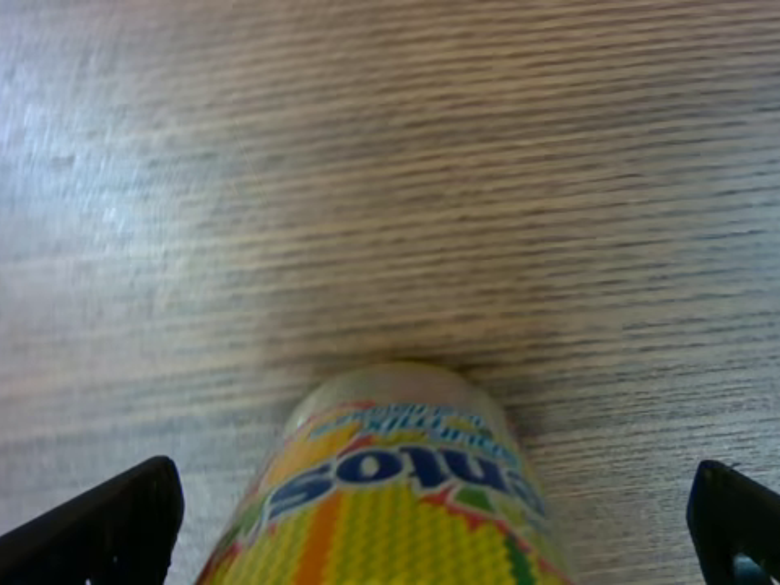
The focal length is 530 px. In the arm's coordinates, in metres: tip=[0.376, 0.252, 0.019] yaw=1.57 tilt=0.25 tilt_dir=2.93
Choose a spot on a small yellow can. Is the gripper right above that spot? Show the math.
Small yellow can: at (392, 501)
Spot straight below the gripper: (428, 415)
Error right in the image ≈ -0.007 m
Error up in the image ≈ 0.015 m, after correcting for the viewing angle (in raw pixels, the point is below the landing spot)
Image right, in the arm's axes = (cos(yaw), sin(yaw)) = (cos(1.57), sin(1.57)) = (0.001, 1.000)
Image up, in the arm's axes = (-sin(yaw), cos(yaw)) = (-1.000, 0.001)
Move = error right * image right + error up * image up = -0.007 * (0.001, 1.000) + 0.015 * (-1.000, 0.001) = (-0.015, -0.007) m
Target = tip + move = (0.376, 0.252) + (-0.015, -0.007) = (0.361, 0.245) m
Distance to move = sqrt((-0.015)^2 + (-0.007)^2) = 0.017 m
Lined up (within 0.02 m)? 0.017 < 0.02, so yes
